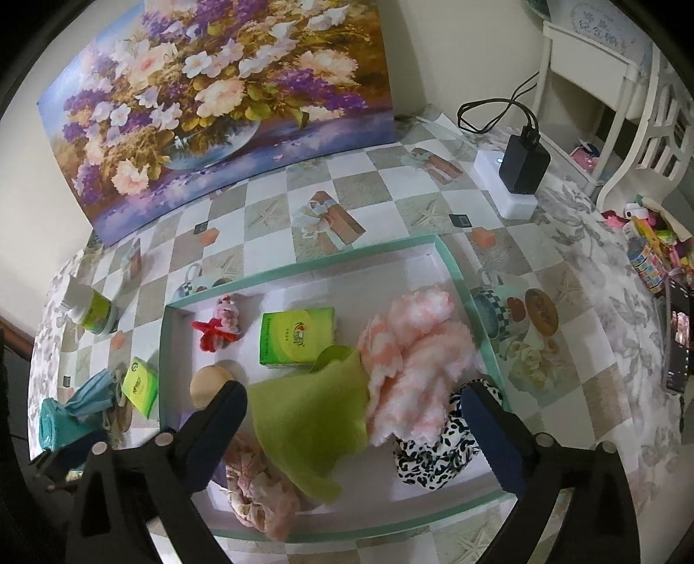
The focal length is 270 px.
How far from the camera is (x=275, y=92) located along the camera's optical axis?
0.899ft

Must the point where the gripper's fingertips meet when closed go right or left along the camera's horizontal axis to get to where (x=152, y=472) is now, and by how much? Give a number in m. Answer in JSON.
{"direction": "left", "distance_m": 0.056}

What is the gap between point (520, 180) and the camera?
23.8cm

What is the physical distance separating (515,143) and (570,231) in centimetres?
15.0

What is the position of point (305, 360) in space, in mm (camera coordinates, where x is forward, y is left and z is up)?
(204, 36, -43)

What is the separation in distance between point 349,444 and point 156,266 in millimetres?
357

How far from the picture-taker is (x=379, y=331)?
7.23 inches

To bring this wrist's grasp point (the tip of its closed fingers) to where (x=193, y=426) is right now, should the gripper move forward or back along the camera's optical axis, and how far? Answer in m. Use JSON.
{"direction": "back", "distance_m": 0.058}

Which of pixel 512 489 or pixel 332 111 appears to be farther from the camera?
pixel 332 111

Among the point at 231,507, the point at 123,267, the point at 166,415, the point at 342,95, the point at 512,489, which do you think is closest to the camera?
the point at 512,489

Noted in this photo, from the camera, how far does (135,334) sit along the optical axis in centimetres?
26.9

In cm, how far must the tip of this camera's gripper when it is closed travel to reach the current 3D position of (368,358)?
4.9

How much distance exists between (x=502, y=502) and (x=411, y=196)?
33.9cm

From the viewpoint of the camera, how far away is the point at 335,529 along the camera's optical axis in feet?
0.523

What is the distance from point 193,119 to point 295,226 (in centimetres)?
24.8

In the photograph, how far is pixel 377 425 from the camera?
0.154 meters

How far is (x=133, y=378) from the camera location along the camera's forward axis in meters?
0.215

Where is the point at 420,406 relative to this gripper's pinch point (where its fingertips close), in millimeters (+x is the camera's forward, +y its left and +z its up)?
(27, -42, -27)

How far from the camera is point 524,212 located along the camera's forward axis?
268 mm

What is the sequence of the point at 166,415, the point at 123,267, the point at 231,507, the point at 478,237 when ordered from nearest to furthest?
the point at 231,507, the point at 166,415, the point at 478,237, the point at 123,267

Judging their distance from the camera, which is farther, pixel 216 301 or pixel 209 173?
pixel 209 173

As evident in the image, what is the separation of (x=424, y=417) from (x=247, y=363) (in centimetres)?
16.4

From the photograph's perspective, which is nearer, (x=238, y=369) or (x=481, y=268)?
(x=238, y=369)

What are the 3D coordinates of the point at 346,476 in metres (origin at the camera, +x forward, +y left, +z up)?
(0.182, 0.004, -0.136)

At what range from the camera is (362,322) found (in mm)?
237

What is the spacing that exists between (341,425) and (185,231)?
13.91 inches

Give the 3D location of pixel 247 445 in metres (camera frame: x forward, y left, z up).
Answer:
(0.185, 0.085, -0.114)
